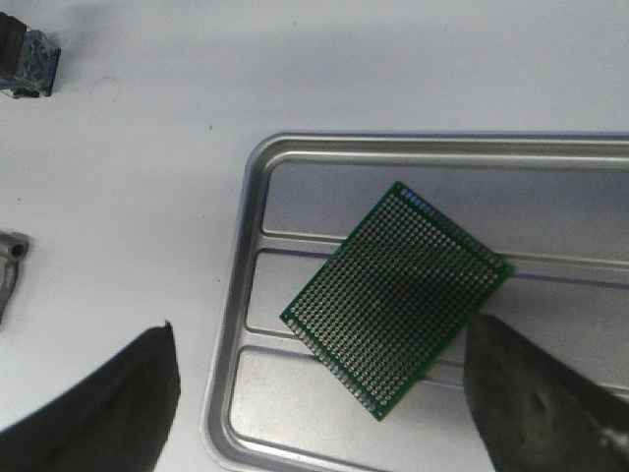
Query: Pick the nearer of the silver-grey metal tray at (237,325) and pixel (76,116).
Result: The silver-grey metal tray at (237,325)
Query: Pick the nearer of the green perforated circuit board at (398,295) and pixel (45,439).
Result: Pixel (45,439)
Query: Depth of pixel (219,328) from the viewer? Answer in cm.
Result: Around 22.1 centimetres
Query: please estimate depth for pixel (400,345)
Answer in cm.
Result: Around 19.8 centimetres
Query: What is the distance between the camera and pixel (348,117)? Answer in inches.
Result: Around 9.2 inches
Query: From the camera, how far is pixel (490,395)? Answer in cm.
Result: Around 10.2 centimetres
